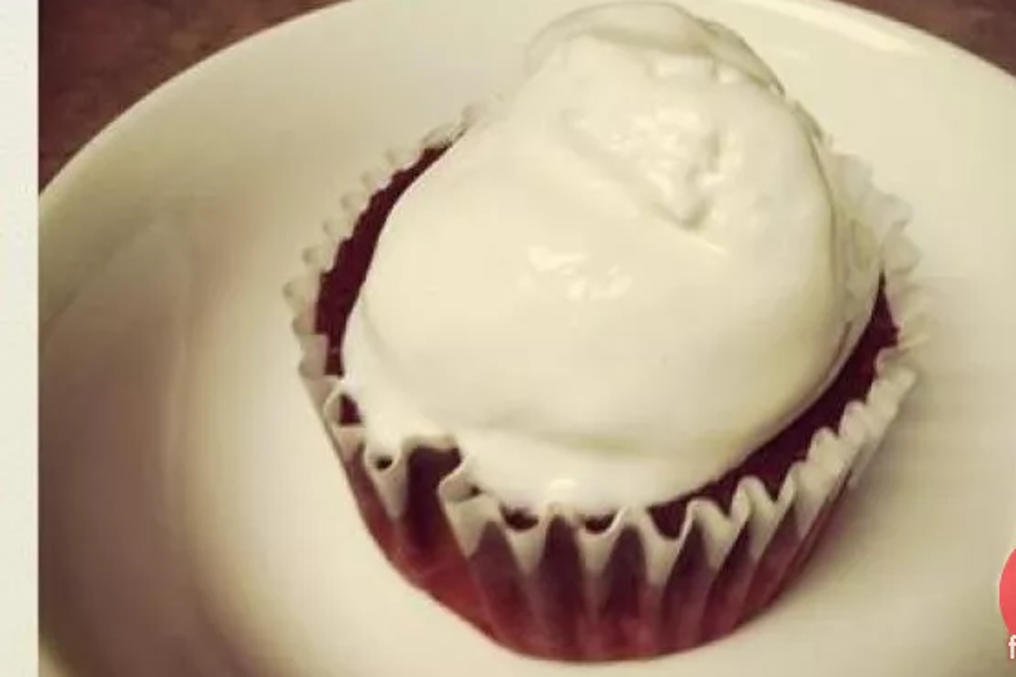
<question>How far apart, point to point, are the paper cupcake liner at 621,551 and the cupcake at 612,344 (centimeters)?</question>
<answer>2.5 cm</answer>
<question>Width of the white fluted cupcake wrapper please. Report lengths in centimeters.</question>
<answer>6.6 cm</answer>
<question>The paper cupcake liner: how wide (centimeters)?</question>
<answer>6.5 cm</answer>
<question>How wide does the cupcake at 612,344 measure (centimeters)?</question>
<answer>7.1 cm</answer>
